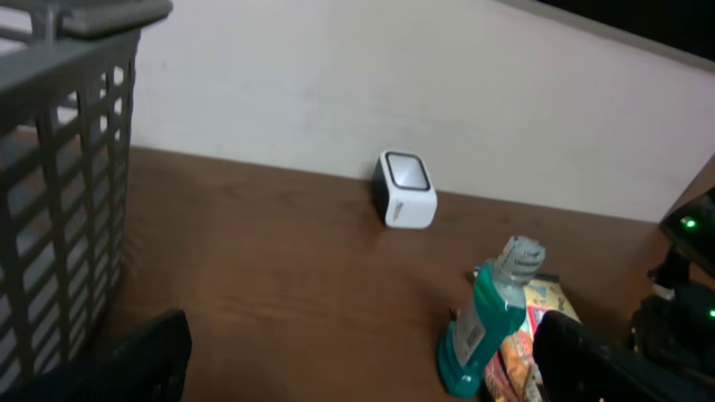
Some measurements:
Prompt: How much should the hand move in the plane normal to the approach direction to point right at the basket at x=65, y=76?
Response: 0.129 m left; 0.052 m up

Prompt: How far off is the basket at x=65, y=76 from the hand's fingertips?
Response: 0.168 m

